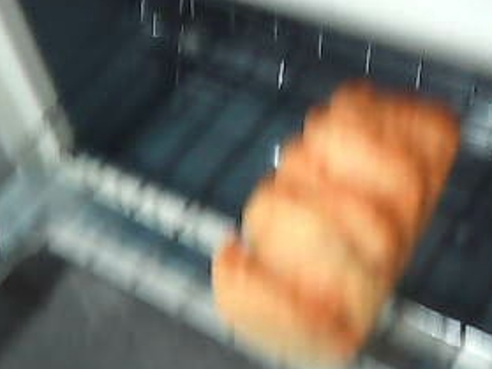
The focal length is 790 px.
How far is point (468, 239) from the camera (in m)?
0.36
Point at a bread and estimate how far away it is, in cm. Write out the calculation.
Position in the image: (335, 225)
Edge pixels: (262, 180), (410, 258)
Apparent size = √((410 - 262)² + (258 - 180)²) = 167 px
Physical size ≈ 5.8 cm
Distance = focal length × physical size / apparent size = 790 × 5.8 / 167 = 27.4 cm
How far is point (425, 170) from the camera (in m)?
0.28
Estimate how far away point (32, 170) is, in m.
0.40
